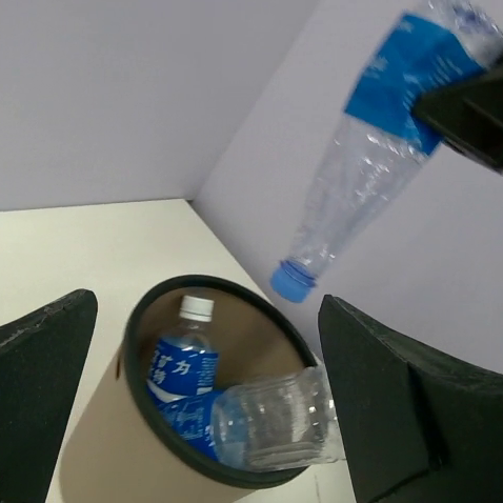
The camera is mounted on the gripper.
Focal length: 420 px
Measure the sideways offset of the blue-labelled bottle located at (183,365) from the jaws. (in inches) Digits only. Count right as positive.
-1.2

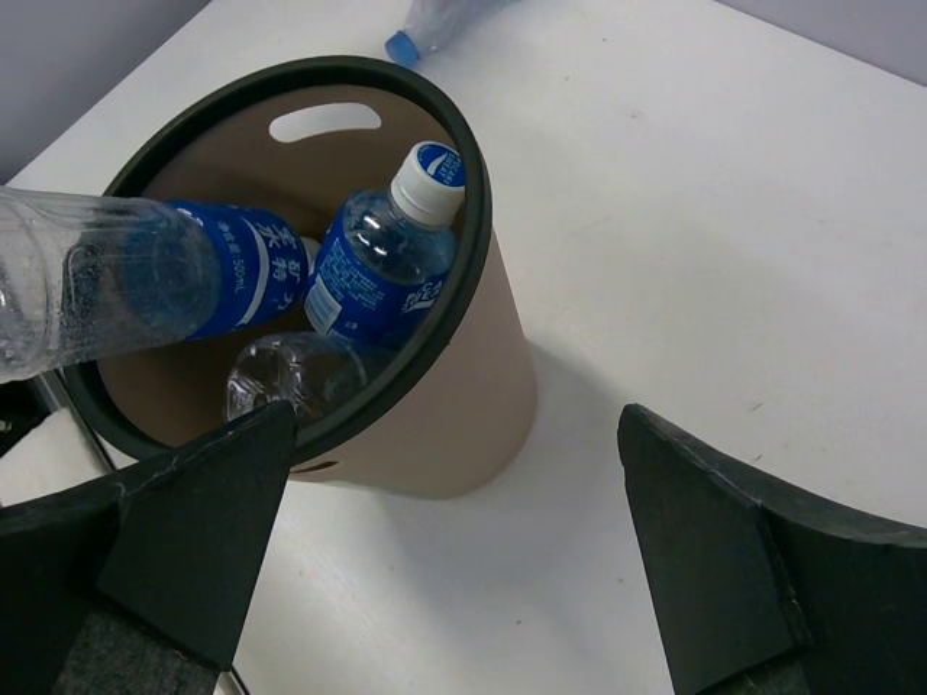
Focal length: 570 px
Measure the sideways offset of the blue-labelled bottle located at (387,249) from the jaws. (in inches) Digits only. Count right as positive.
-1.4

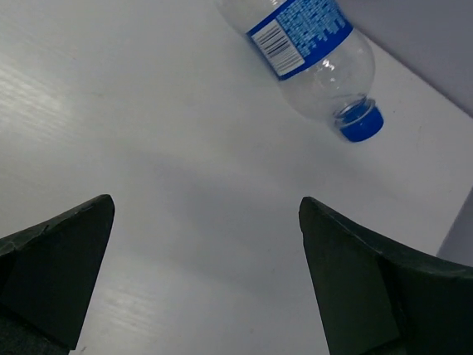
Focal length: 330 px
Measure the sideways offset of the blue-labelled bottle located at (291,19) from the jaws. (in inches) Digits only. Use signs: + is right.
2.0

